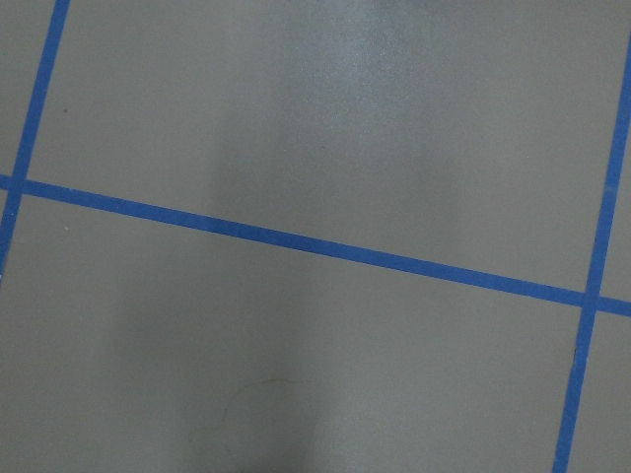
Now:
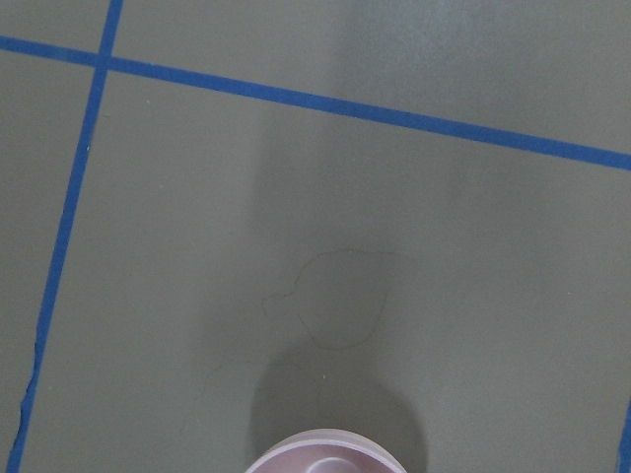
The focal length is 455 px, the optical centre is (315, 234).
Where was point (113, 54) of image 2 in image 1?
[28, 178]
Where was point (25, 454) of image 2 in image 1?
out of view
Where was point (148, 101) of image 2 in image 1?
[67, 228]
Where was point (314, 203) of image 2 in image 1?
[241, 331]
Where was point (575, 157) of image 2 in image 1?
[486, 285]
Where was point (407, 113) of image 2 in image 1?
[332, 243]
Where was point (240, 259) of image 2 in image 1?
[165, 390]
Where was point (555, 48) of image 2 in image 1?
[465, 184]
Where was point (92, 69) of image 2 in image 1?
[5, 192]
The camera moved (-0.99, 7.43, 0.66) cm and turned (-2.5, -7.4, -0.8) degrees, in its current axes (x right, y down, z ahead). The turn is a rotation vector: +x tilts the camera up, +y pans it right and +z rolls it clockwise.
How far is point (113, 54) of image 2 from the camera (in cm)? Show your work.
Same point in image 1: (28, 178)
Lens distortion: small
With the camera's turn undone = (28, 178) rotated by (2.5, 7.4, 0.8) degrees = (104, 159)
Disparity in y = 159 - 54 = 105 px
Pixels from centre = 159 - 234 = -75 px
Depth = (focal length * move down - pixels from centre * move ahead) / disparity = (455 * 7.43 - (-75) * 0.66) / 105 = (3380.65 - (-49.5)) / 105 = 3430.15 / 105 = 32.7 cm
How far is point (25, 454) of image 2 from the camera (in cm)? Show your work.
Same point in image 1: out of view, so can't triangulate
Depth ≈ 33.6 cm
